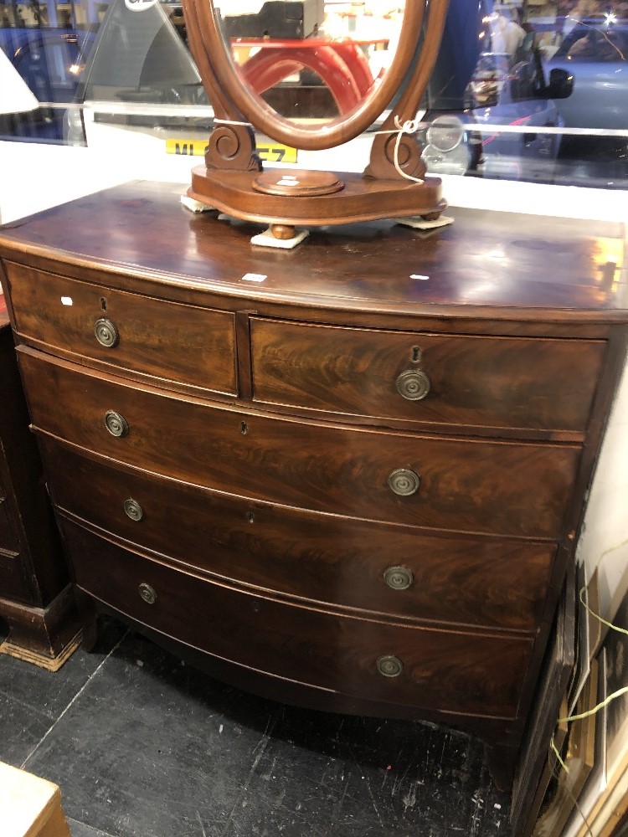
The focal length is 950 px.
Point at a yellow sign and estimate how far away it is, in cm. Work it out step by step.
Location: (261, 150)
Endpoints: (166, 145), (295, 153)
Size in the image = √((295 − 166)² + (153 − 145)²) = 129 px
Actual size ≈ 50.0 cm
Distance = focal length × actual size / size in the image = 950 × 50.0 / 129 = 368.2 cm
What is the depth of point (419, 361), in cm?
272.3
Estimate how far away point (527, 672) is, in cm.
319.0
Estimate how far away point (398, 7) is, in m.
2.96
